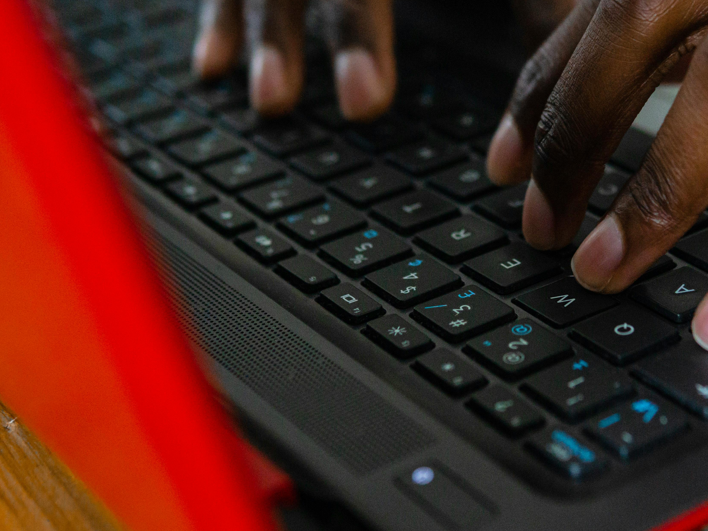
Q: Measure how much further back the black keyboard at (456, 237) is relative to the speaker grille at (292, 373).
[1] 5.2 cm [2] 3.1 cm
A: [1]
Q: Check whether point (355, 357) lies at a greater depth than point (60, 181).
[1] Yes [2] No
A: [1]
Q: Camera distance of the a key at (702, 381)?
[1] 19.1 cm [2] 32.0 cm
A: [2]
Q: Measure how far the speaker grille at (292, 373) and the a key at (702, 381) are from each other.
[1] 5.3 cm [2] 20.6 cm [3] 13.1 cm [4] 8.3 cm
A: [4]
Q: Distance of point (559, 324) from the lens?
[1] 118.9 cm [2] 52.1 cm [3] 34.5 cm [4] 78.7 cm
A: [3]
